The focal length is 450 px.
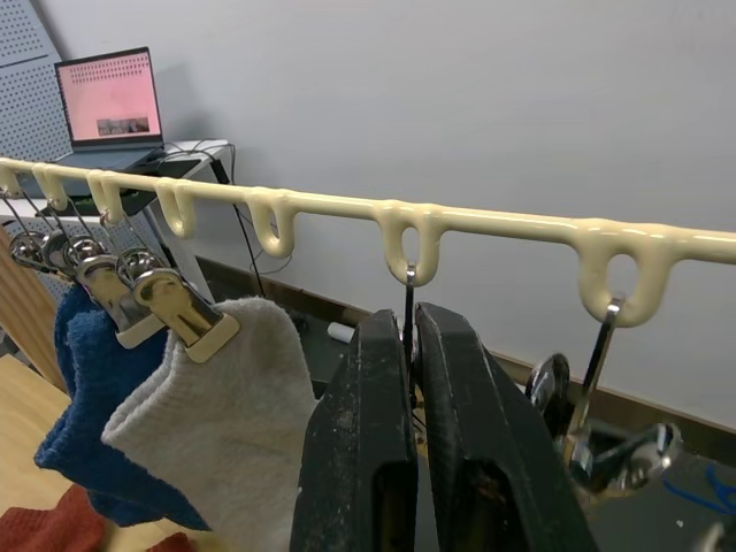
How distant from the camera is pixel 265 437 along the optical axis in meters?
0.189

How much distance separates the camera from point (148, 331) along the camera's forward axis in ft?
0.555

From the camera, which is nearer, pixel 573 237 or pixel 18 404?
pixel 573 237

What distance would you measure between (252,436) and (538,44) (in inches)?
29.57

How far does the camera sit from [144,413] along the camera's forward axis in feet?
0.521

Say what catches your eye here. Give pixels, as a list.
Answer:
- laptop [106,101]

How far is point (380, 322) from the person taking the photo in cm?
8.9

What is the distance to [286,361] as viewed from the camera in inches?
7.45

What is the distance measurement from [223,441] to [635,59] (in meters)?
0.761

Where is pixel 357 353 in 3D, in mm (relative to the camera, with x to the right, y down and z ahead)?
(-2, 14, 78)

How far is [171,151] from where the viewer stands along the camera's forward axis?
1.088 m

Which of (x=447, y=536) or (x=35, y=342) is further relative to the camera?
(x=35, y=342)

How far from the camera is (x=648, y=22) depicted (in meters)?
0.624

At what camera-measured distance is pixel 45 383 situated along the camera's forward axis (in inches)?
17.37

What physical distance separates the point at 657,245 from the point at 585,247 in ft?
0.042

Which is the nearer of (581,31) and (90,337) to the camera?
(90,337)

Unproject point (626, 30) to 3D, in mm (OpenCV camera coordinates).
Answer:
(371, -351, 642)
